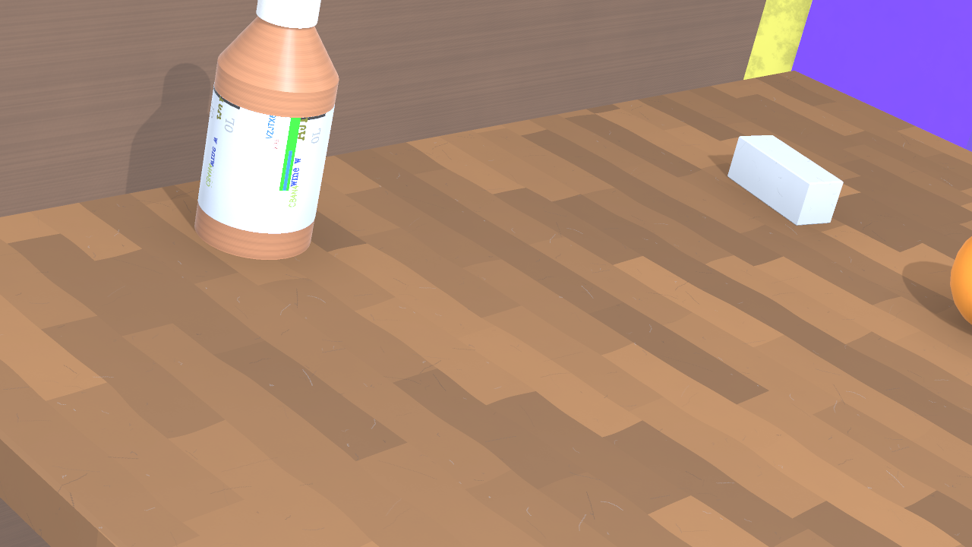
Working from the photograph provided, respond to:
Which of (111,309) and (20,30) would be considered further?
(20,30)

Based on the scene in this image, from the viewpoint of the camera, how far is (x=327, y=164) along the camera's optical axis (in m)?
0.95

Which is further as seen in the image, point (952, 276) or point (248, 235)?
point (952, 276)

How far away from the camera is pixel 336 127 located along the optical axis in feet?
3.39

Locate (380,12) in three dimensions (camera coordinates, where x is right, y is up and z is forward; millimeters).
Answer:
(-65, 161, 1016)

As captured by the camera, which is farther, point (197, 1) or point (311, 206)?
point (197, 1)

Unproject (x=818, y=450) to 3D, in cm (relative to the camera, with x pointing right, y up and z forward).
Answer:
(15.6, -8.3, 77.3)

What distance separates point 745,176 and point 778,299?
15.8 centimetres

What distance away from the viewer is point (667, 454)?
0.74m

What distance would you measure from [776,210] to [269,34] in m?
0.38

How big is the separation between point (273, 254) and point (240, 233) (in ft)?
0.07

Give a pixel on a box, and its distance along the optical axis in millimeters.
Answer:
[785,179], 1022 millimeters

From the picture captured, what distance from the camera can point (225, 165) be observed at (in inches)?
31.95

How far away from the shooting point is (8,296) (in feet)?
2.45

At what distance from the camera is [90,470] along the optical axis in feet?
2.10

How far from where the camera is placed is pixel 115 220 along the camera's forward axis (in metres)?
0.83

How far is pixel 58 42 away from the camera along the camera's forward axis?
854mm

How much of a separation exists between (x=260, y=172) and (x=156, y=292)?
8.0cm
